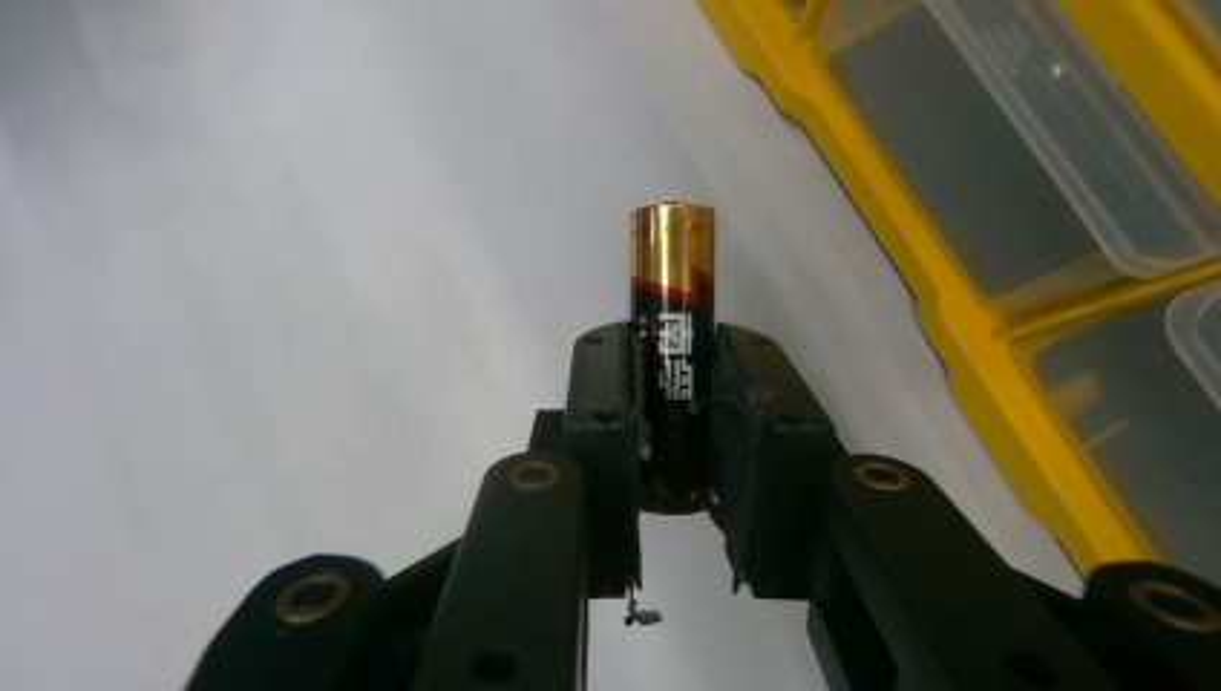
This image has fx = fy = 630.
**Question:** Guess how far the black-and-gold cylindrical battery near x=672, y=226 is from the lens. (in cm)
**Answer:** Roughly 8.6 centimetres from the viewpoint.

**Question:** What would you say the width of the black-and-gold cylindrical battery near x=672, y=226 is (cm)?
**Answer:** My estimate is 1.1 centimetres.

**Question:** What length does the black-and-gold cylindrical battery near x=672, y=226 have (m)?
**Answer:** I'd put the black-and-gold cylindrical battery near x=672, y=226 at 0.045 metres.

